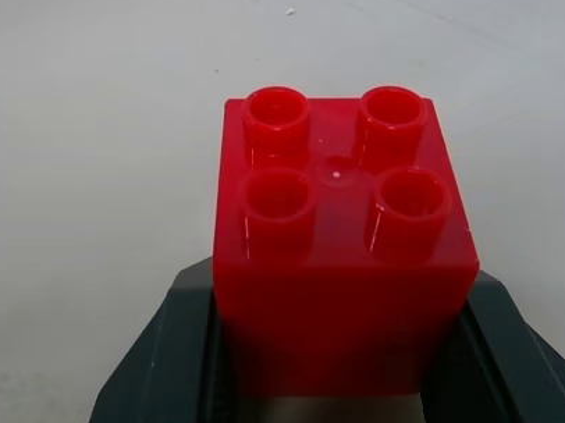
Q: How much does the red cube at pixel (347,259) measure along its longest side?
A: Looks like 4 cm.
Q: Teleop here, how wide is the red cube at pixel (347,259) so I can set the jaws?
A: 3 cm or so.
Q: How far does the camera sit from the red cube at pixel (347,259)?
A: 7 cm.
